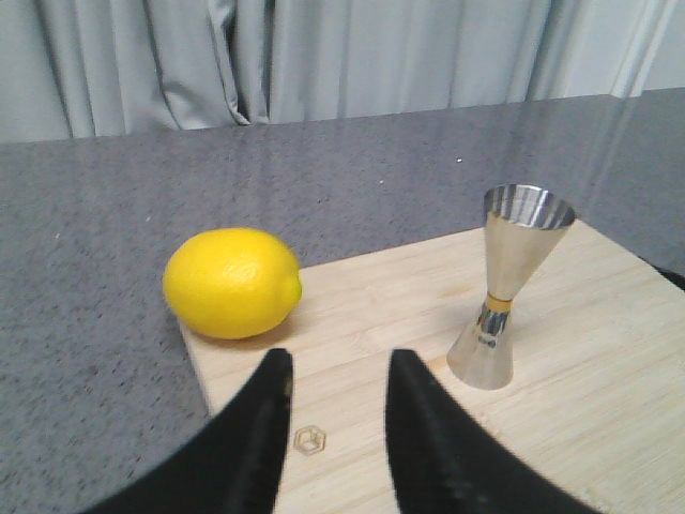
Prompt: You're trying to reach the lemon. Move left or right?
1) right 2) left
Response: 2)

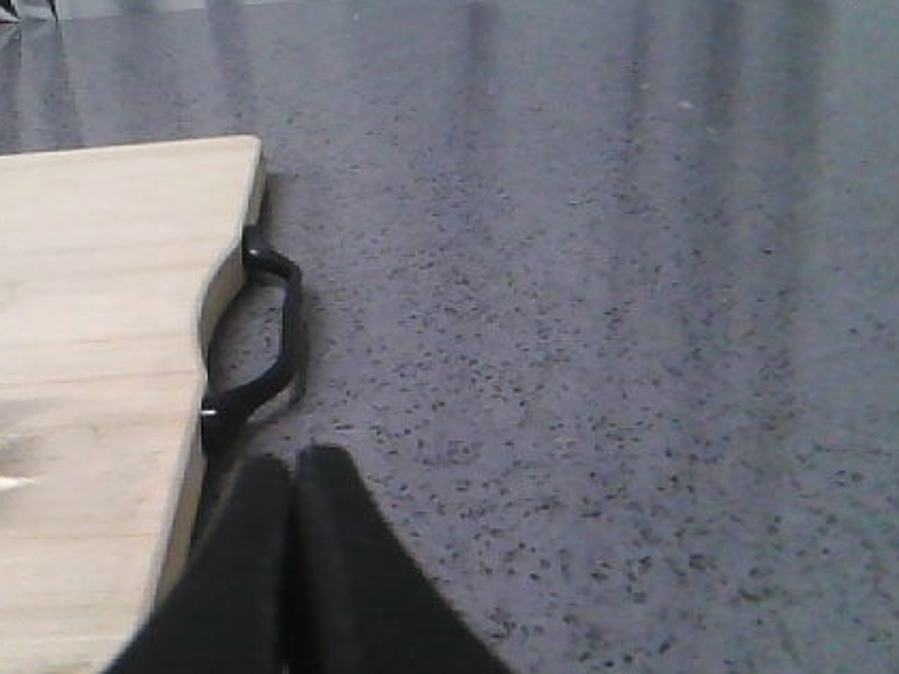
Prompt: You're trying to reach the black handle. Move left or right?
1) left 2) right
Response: 1)

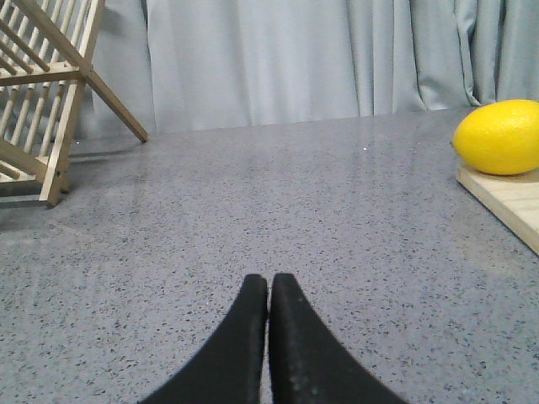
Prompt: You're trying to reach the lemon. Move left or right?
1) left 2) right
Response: 2)

